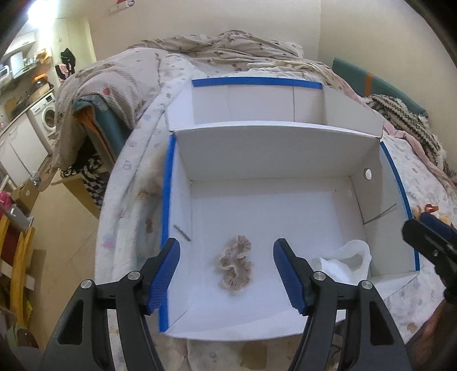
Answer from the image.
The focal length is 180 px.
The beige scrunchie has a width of 5.0 cm.
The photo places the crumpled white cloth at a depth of 21.3 cm.
